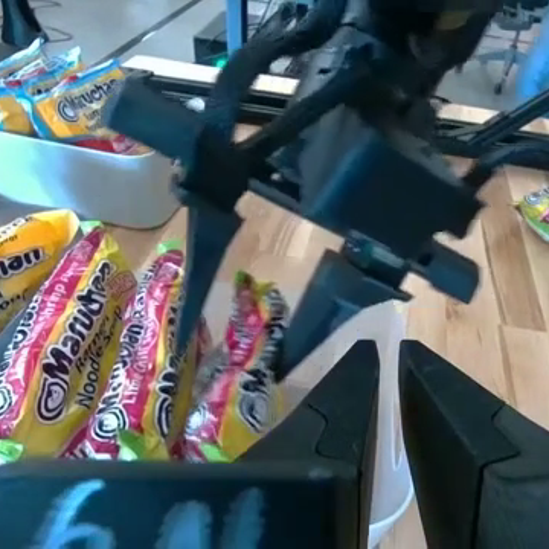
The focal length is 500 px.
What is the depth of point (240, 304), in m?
0.258
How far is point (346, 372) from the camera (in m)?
0.086
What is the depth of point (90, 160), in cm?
41.3
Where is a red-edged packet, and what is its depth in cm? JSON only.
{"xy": [133, 421], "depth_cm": 19.7}
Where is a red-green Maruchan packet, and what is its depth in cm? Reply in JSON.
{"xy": [234, 412], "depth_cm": 20.6}
